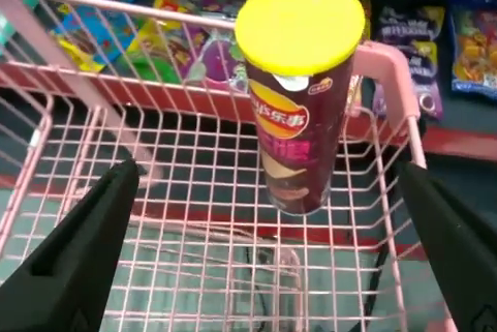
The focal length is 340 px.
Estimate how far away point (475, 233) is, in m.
0.092
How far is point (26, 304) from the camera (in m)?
0.069
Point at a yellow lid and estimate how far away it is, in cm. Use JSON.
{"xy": [298, 31], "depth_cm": 17.9}
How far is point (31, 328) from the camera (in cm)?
6.4
